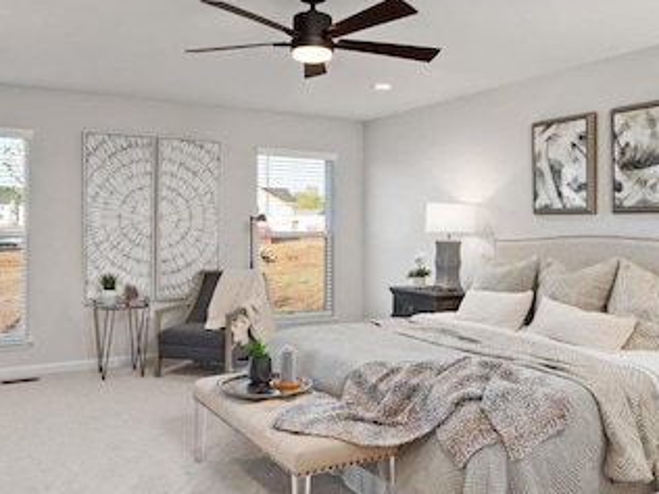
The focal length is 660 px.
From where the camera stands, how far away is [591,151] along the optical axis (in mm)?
4673

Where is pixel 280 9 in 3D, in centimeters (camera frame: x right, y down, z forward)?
(-26, -128, 348)

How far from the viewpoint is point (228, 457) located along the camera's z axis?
12.4ft

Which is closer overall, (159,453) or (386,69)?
(159,453)

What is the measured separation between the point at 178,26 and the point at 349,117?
3.43 meters

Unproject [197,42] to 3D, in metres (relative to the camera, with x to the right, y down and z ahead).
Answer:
(-0.86, -1.32, 4.19)

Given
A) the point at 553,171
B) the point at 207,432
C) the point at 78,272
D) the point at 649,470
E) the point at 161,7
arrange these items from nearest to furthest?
the point at 649,470 < the point at 161,7 < the point at 207,432 < the point at 553,171 < the point at 78,272

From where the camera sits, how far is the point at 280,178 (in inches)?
273

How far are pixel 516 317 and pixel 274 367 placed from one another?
6.03 feet

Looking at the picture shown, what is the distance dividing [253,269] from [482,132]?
256cm

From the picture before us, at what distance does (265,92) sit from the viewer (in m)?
5.77

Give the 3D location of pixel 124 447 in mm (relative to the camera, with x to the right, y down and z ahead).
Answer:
(-1218, 1181, 3946)

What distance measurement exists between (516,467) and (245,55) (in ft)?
10.5

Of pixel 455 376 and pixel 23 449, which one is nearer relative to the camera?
pixel 455 376

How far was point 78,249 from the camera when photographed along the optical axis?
5860mm

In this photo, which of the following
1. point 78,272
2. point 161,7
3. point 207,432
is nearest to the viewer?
point 161,7

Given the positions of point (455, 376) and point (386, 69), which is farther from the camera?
point (386, 69)

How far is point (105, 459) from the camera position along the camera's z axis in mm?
3747

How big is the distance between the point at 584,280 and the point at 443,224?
148cm

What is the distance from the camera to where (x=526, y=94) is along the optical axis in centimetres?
523

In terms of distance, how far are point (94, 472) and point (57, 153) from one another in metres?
3.18

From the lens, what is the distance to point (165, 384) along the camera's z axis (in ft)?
18.0

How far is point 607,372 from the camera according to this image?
9.94 feet
